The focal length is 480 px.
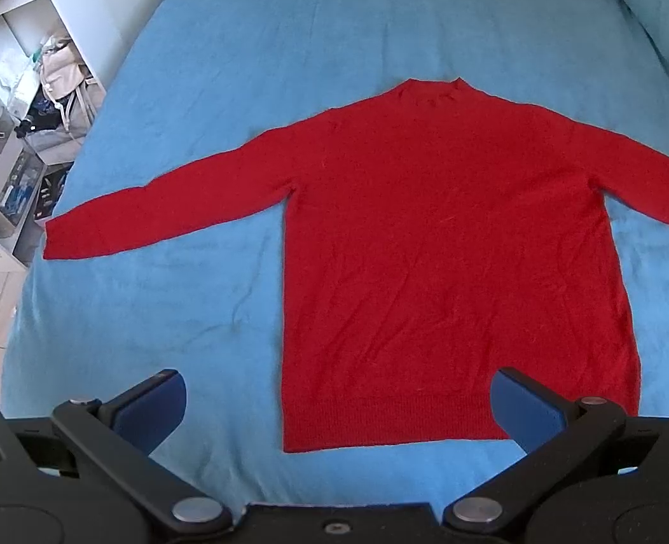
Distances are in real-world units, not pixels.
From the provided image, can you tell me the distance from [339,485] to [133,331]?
0.333 meters

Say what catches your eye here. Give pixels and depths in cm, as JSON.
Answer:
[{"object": "blue bed sheet", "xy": [191, 333], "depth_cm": 57.7}, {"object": "red long-sleeved sweater", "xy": [444, 257], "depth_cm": 58.4}]

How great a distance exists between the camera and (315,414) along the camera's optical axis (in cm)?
51.2

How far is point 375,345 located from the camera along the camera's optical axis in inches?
21.35

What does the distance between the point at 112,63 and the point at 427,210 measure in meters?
0.981

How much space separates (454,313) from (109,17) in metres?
1.159

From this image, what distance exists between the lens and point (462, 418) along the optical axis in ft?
1.605

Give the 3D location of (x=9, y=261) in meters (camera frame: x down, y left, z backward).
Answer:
(-0.030, 0.939, -1.121)

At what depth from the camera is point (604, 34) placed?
754 millimetres

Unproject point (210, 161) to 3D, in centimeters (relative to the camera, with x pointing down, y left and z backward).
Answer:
(-17.3, 19.5, -70.5)

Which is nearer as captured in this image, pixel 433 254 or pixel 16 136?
pixel 433 254

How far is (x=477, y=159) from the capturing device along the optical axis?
649 millimetres

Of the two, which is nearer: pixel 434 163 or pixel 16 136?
pixel 434 163

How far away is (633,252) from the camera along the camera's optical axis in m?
0.550

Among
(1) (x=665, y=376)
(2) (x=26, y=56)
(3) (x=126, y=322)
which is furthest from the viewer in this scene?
(2) (x=26, y=56)

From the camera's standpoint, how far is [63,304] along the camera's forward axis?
0.619 metres

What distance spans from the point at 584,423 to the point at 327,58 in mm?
834

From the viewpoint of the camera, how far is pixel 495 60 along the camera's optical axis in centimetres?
75.3
